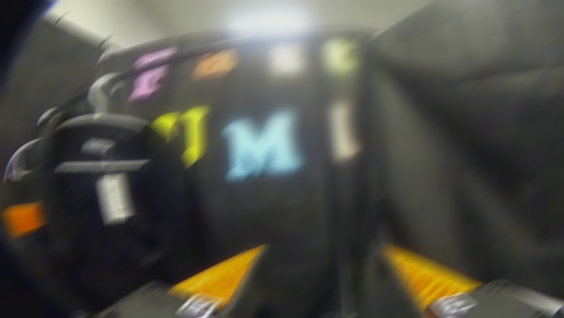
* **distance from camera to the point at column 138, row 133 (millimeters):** 391
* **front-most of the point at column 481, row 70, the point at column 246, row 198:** point at column 481, row 70
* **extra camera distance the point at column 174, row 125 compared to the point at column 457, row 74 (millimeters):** 634
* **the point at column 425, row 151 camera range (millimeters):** 726
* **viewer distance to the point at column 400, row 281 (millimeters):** 86
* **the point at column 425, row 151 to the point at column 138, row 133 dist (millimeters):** 926
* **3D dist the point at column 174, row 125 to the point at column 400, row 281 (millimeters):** 1285
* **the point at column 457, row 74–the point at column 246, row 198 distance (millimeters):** 1091
